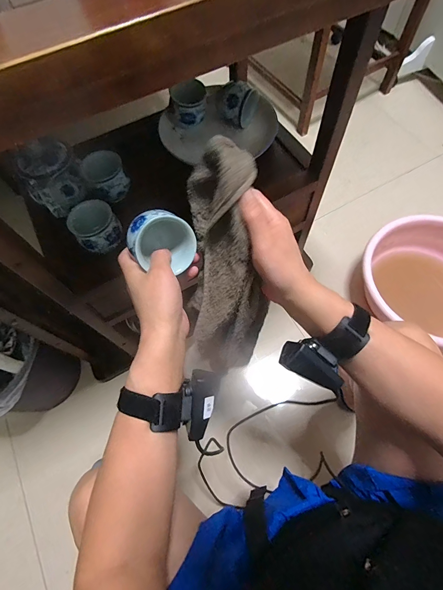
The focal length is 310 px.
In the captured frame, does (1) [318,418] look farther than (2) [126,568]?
Yes

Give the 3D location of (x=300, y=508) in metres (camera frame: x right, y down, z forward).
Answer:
(0.106, 0.289, 0.415)

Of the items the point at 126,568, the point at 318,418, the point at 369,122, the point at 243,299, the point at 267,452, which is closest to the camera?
the point at 126,568

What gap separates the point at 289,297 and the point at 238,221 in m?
0.094

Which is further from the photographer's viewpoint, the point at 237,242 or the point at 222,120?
the point at 222,120

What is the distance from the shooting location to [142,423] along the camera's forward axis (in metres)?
0.288

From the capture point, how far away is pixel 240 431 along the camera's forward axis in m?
0.743

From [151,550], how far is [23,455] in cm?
68.4

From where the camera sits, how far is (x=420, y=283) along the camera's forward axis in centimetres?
96.7

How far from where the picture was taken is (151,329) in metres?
0.298

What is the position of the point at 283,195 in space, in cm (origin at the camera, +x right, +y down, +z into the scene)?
(12.6, -20.3, 62.6)

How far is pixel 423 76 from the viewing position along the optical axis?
1.153 m

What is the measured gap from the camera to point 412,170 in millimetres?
1088

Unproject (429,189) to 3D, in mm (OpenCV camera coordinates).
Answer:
(732, -370, 1081)

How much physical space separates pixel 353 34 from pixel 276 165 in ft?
0.843

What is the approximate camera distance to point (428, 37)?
3.582 feet

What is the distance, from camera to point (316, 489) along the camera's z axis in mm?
433

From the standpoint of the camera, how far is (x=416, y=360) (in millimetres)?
309

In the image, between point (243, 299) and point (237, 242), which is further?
point (243, 299)

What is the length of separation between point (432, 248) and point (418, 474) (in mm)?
717

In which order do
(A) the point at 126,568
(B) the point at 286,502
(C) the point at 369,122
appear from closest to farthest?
(A) the point at 126,568 → (B) the point at 286,502 → (C) the point at 369,122

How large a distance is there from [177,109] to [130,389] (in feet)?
1.596

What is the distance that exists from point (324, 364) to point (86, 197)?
467 mm
